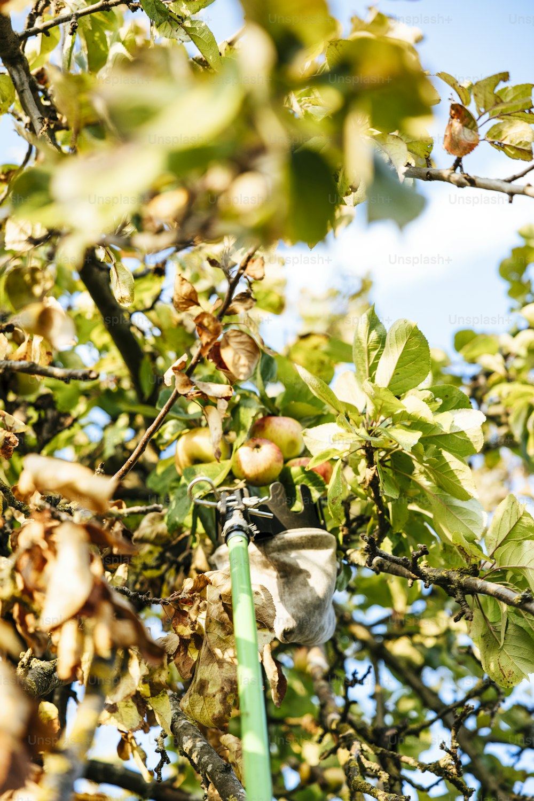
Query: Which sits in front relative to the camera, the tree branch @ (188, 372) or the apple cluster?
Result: tree branch
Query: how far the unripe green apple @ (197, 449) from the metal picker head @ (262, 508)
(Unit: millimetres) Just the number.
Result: 140
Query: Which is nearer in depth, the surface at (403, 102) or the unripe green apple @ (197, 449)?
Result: surface at (403, 102)
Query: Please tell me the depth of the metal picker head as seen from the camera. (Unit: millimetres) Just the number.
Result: 953
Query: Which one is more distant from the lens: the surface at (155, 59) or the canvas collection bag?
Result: canvas collection bag
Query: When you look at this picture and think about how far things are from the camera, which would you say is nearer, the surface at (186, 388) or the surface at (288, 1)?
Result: surface at (288, 1)
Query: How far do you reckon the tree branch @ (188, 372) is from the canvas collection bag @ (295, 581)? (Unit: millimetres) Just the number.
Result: 250
